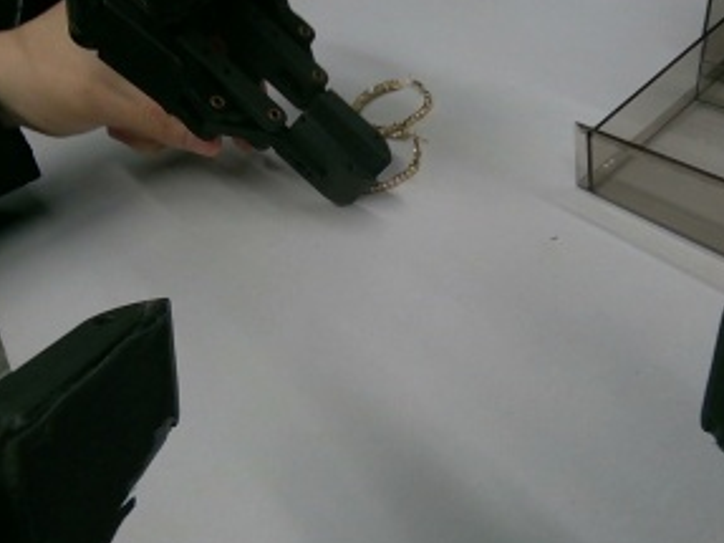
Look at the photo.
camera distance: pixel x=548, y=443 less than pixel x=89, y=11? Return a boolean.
True
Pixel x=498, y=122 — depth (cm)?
25.1cm
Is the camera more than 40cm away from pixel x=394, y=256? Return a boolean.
False
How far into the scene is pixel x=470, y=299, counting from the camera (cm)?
19.2cm
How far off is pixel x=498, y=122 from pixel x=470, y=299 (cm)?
10.2cm
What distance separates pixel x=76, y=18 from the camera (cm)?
20.2cm
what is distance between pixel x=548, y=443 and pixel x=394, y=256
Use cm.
9.3cm
